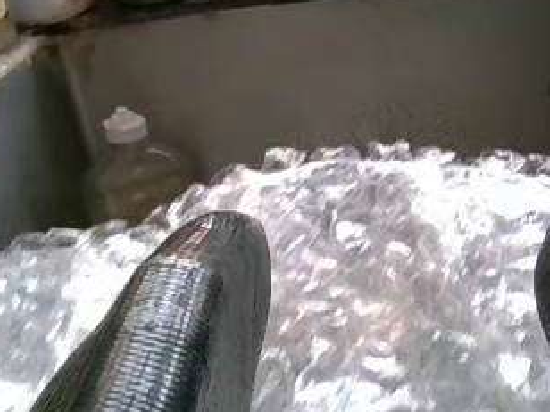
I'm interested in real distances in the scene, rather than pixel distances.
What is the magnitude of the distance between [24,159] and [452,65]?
1.054 feet

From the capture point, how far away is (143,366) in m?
0.064

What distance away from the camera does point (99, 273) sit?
0.148 meters

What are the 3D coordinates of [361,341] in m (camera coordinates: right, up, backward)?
(0.015, -0.022, -0.117)

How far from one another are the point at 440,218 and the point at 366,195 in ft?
0.052

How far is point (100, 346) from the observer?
6.8 centimetres

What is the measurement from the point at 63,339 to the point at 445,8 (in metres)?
0.467

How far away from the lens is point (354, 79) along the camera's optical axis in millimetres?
560

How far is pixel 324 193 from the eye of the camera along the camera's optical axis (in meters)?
0.144

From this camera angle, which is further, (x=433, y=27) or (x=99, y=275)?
(x=433, y=27)

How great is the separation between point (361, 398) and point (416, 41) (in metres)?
0.474

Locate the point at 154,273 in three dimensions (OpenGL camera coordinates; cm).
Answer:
(-1.3, -0.7, -7.9)

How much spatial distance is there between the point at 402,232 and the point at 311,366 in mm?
32

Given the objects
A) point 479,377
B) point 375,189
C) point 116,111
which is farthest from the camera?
point 116,111

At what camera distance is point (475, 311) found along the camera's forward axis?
116mm

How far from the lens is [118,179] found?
1.759 ft

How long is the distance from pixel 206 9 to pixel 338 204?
0.430 metres

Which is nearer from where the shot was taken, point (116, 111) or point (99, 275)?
point (99, 275)

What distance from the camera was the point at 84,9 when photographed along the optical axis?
55.2 centimetres

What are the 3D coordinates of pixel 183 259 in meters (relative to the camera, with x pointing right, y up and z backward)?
(-0.010, -0.006, -0.084)

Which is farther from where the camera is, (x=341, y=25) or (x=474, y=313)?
(x=341, y=25)

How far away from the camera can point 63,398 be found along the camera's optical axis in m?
0.064

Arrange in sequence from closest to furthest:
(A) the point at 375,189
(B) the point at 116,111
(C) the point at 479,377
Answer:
(C) the point at 479,377
(A) the point at 375,189
(B) the point at 116,111
